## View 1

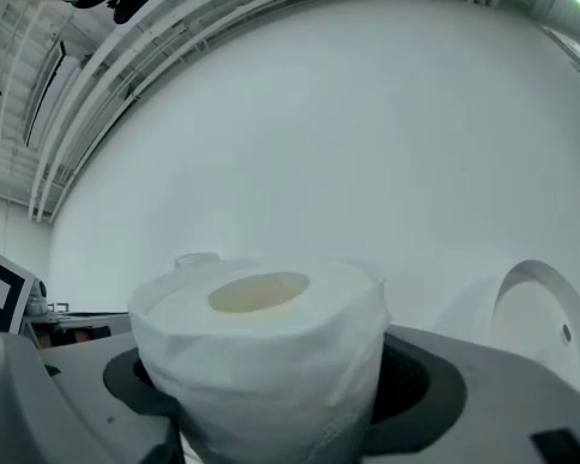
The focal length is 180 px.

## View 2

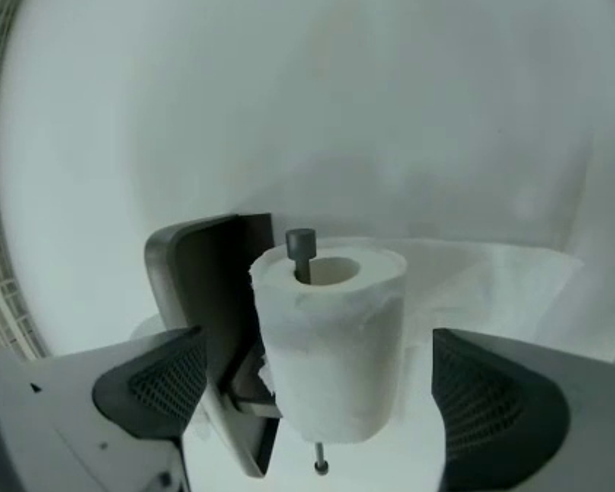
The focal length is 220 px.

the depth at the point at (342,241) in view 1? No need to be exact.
approx. 387 mm

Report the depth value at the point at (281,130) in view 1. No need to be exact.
approx. 513 mm

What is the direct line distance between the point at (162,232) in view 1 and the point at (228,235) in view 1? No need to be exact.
approx. 307 mm

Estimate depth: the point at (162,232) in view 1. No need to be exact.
approx. 564 mm

